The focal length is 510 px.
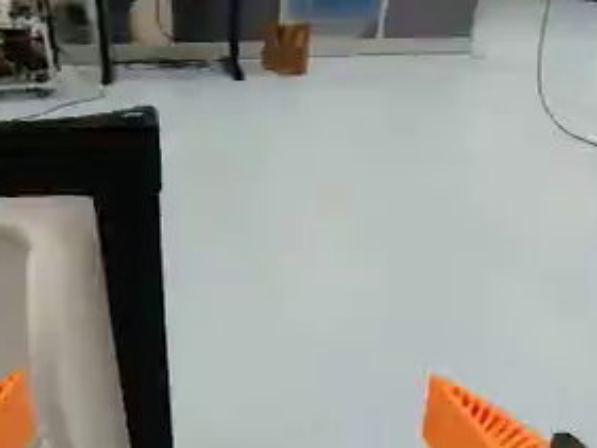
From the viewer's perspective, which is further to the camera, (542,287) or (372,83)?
(372,83)

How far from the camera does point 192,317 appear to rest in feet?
4.422

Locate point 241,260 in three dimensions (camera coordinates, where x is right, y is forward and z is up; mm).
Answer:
(-188, 1632, -121)

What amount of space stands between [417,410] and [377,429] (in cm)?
11.9

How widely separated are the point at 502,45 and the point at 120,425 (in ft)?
18.019

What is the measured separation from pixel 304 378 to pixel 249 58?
3.309 metres

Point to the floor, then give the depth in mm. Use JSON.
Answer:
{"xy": [317, 270], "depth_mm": 1622}

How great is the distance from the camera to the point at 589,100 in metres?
3.604

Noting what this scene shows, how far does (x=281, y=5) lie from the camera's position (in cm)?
398.7

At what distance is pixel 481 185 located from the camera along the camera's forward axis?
2.299m

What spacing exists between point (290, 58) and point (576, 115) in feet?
6.064

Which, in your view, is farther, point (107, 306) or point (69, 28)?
point (69, 28)

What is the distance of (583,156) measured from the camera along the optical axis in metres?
2.711

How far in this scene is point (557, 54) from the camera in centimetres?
485.0

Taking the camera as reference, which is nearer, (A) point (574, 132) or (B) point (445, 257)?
(B) point (445, 257)

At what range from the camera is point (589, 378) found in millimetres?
1322

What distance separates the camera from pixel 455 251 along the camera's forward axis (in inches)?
71.36

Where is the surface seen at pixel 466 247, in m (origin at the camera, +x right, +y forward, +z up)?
(0.571, 1.845, -0.090)
